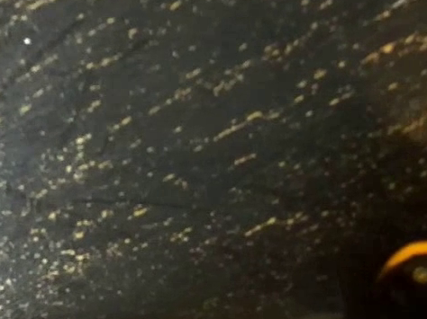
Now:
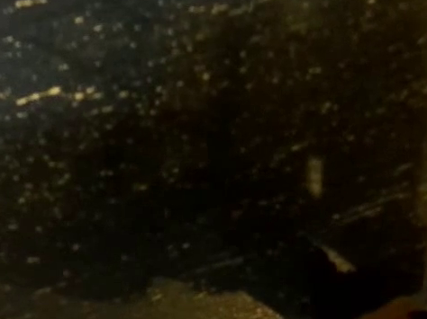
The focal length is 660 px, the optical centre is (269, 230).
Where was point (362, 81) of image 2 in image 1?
out of view
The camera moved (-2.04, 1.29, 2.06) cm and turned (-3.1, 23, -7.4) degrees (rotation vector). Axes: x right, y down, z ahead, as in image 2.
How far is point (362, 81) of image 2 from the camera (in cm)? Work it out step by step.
Same point in image 1: out of view, so can't triangulate
Estimated depth ≈ 15.4 cm
